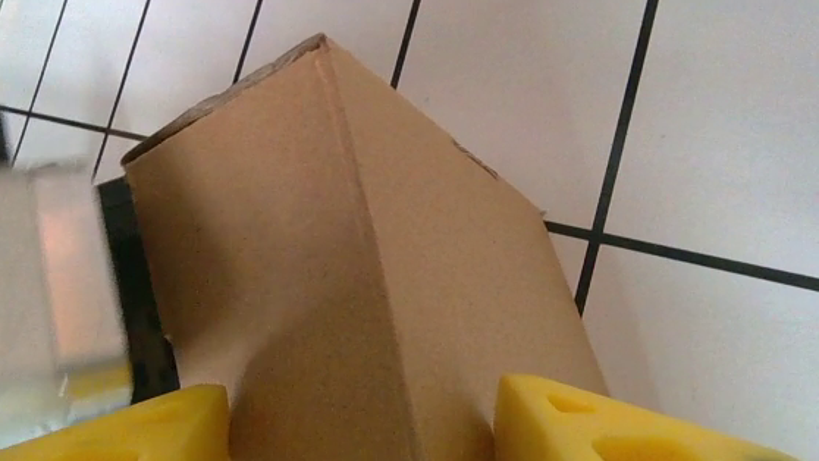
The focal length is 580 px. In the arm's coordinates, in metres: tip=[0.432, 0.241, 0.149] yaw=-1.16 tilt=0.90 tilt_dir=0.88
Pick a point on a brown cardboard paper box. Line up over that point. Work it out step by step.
Brown cardboard paper box: pixel (351, 272)
Spot straight below the gripper: (361, 411)
Gap right in the image ≈ 0.005 m
Gap up in the image ≈ 0.021 m
Image right, in the arm's axes = (cos(yaw), sin(yaw)) = (cos(-1.16), sin(-1.16)) = (0.399, -0.917)
Image up, in the arm's axes = (-sin(yaw), cos(yaw)) = (0.917, 0.399)
Move = gap right × image right + gap up × image up = 0.005 × (0.399, -0.917) + 0.021 × (0.917, 0.399) = (0.021, 0.004) m
Target = tip + move = (0.432, 0.241) + (0.021, 0.004) = (0.453, 0.245) m
Length of the move = √(0.021² + 0.004²) = 0.021 m
Lined up before the move (within 0.02 m)? 0.021 ≥ 0.02, so no
